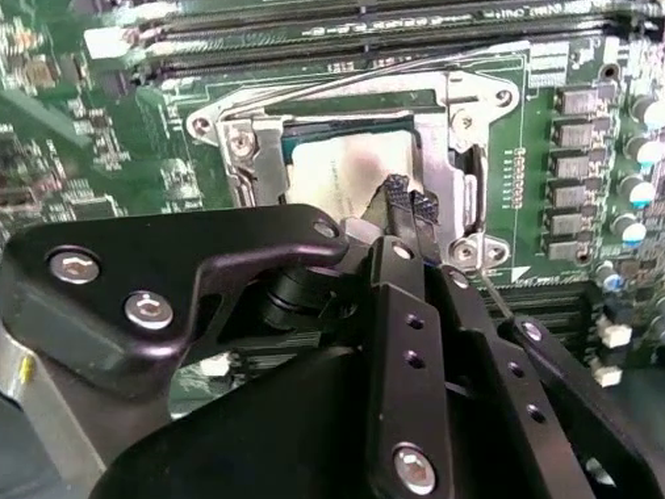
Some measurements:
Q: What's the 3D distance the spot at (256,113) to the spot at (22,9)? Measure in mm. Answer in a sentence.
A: It's about 71 mm.
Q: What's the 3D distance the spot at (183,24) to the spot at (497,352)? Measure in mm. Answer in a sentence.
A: It's about 122 mm.
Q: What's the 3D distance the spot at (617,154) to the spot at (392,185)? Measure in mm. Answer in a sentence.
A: It's about 76 mm.
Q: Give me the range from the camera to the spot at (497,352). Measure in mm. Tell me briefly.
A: 94 mm from the camera.
